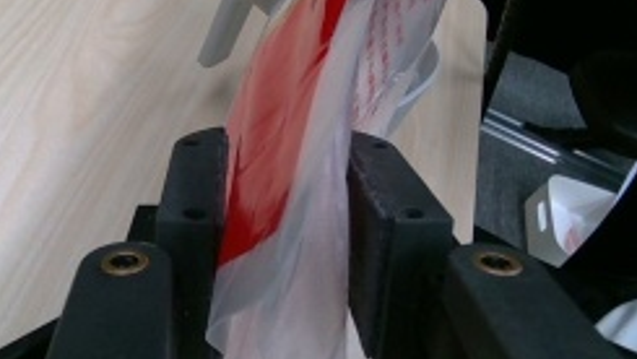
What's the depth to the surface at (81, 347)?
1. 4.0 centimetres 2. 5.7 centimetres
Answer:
2
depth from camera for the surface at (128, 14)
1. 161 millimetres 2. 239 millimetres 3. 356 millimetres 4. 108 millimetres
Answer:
3
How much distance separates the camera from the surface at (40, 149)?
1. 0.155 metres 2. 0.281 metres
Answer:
2
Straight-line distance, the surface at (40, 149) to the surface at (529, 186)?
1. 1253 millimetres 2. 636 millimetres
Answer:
1
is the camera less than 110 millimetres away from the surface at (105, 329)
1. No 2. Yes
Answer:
2
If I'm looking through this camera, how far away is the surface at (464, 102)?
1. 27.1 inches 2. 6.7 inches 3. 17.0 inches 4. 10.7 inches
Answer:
3
